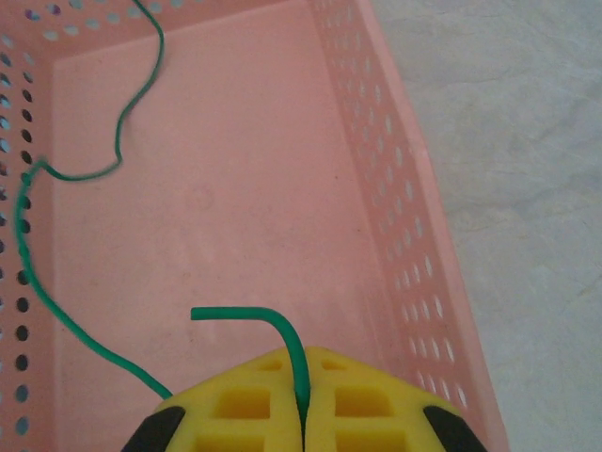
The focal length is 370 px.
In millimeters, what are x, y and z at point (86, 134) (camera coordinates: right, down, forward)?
(-140, -62, 244)

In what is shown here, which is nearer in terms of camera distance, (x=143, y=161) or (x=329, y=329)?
(x=329, y=329)

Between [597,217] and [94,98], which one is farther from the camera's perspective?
[94,98]

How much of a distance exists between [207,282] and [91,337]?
73 millimetres

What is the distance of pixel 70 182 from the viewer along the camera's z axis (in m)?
0.236

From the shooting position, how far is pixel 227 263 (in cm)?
21.1

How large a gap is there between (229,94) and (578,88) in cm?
21.4

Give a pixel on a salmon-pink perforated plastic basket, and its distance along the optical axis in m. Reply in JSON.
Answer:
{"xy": [414, 254], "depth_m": 0.146}

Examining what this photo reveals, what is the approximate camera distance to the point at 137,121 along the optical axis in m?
0.242

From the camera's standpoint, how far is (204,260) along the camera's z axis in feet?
0.700

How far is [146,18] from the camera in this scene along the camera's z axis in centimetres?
24.6

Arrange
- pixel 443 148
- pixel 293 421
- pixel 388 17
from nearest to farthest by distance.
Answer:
pixel 293 421 < pixel 443 148 < pixel 388 17

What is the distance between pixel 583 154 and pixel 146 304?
0.263 m

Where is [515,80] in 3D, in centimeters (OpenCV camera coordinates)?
(13.5, -9.0, 22.5)

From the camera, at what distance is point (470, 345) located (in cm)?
11.3

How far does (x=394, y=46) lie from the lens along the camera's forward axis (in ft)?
0.790

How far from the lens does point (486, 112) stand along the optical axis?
0.728ft

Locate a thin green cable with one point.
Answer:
(235, 314)

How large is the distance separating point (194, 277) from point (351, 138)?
120 millimetres
